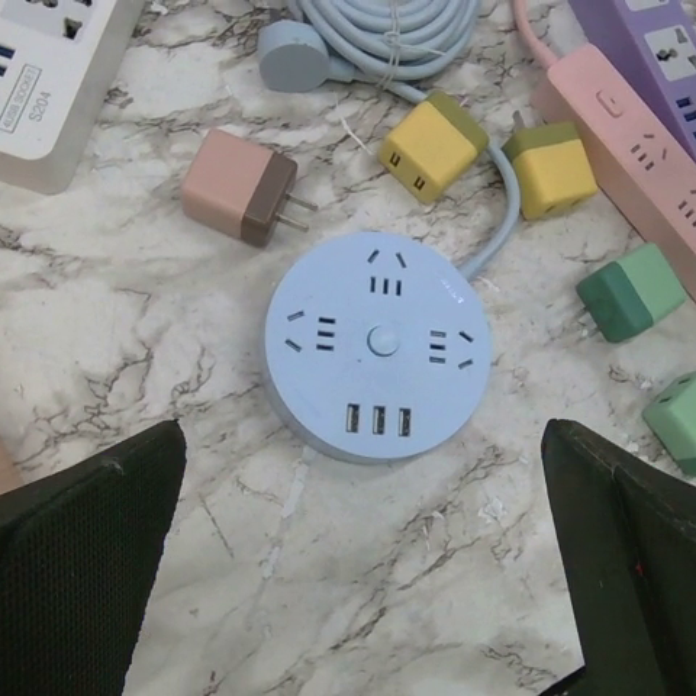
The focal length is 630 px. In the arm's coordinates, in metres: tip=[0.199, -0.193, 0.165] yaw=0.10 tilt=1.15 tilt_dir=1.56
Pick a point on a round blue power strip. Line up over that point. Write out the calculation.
Round blue power strip: pixel (377, 332)
Going straight down, the gripper lands at: (290, 478)
Error right in the picture ≈ 0.035 m
Error up in the picture ≈ 0.065 m
Picture right, in the arm's axes = (cos(yaw), sin(yaw)) = (cos(0.10), sin(0.10)) = (0.995, 0.100)
Picture up, in the arm's axes = (-sin(yaw), cos(yaw)) = (-0.100, 0.995)
Move = error right × picture right + error up × picture up = 0.035 × (0.995, 0.100) + 0.065 × (-0.100, 0.995) = (0.028, 0.068) m
New position = tip + move = (0.199, -0.193) + (0.028, 0.068) = (0.227, -0.125) m
Distance to move = √(0.028² + 0.068²) = 0.074 m
Lined up already (within 0.02 m)? 0.074 ≥ 0.02, so no
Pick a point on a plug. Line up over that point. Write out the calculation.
Plug: pixel (237, 187)
Going straight down, the gripper lands at: (290, 478)
Error right in the picture ≈ -0.033 m
Error up in the picture ≈ 0.130 m
Picture right, in the arm's axes = (cos(yaw), sin(yaw)) = (cos(0.10), sin(0.10)) = (0.995, 0.100)
Picture up, in the arm's axes = (-sin(yaw), cos(yaw)) = (-0.100, 0.995)
Move = error right × picture right + error up × picture up = -0.033 × (0.995, 0.100) + 0.130 × (-0.100, 0.995) = (-0.046, 0.126) m
New position = tip + move = (0.199, -0.193) + (-0.046, 0.126) = (0.153, -0.067) m
Distance to move = √((-0.046)² + 0.126²) = 0.134 m
Lined up already (within 0.02 m)? 0.134 ≥ 0.02, so no
